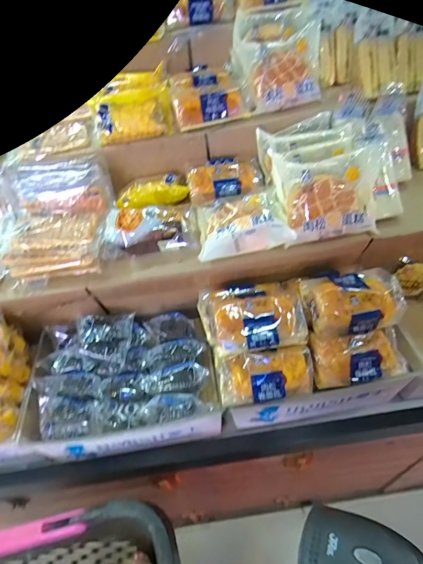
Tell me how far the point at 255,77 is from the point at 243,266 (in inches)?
13.66

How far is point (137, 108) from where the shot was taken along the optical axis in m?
0.585

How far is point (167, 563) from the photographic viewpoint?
0.418 meters

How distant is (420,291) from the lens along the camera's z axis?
62.0 centimetres

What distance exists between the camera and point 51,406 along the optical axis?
0.510 meters

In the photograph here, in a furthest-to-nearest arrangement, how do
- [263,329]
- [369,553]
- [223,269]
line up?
[223,269], [263,329], [369,553]

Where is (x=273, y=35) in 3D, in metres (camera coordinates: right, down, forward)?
(0.118, -0.470, 0.648)

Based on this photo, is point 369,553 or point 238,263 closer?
point 369,553

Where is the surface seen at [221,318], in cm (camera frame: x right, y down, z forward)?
(1.4, 5.1, 48.0)

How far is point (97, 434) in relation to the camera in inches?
20.17

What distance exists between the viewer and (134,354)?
568mm

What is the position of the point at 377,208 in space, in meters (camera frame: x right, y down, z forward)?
(0.259, -0.115, 0.533)

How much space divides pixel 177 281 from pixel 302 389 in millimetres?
247

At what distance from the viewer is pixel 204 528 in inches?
43.86

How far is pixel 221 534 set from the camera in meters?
1.111

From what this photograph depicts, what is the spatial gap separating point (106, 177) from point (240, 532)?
115.9 cm

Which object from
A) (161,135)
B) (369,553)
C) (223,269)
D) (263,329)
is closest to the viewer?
(369,553)

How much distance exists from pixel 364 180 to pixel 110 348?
471 mm

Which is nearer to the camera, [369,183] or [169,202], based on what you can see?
[369,183]

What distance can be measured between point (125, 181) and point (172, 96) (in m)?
0.177

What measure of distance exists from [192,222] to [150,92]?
24.7cm

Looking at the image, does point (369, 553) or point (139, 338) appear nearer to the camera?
point (369, 553)

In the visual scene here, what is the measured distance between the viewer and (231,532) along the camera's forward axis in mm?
1115
